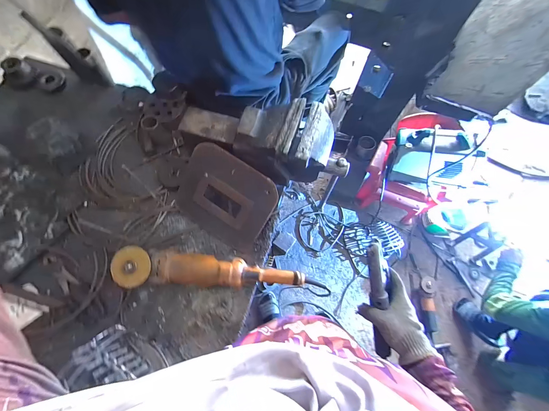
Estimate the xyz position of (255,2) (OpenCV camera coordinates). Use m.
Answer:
(-0.032, -0.341, 0.403)

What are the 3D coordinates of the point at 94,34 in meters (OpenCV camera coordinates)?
(-0.729, -0.694, 0.977)

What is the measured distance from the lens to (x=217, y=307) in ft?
1.721

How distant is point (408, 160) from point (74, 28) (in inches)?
58.91

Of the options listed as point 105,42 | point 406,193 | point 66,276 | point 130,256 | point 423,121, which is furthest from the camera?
point 406,193

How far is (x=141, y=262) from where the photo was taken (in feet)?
1.546

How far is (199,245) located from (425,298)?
1292 millimetres

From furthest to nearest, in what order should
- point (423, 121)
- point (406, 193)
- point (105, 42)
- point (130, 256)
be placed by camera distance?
1. point (406, 193)
2. point (423, 121)
3. point (105, 42)
4. point (130, 256)

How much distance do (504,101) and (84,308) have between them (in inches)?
42.71

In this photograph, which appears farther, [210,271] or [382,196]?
[382,196]

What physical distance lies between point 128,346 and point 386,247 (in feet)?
4.324

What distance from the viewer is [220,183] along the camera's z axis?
0.536 metres

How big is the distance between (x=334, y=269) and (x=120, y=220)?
114.8cm

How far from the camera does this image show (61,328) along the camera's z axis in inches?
19.71

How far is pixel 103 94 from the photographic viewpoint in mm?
694

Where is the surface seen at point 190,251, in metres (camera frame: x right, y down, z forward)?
(-0.198, 0.110, 0.570)

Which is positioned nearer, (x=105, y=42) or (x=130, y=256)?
(x=130, y=256)

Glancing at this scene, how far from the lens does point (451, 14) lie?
0.741 m

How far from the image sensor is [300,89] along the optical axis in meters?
0.718

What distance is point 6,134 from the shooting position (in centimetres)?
64.5

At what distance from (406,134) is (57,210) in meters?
1.348

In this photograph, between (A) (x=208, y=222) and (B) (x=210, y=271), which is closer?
(B) (x=210, y=271)

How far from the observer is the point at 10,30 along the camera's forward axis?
0.718 m
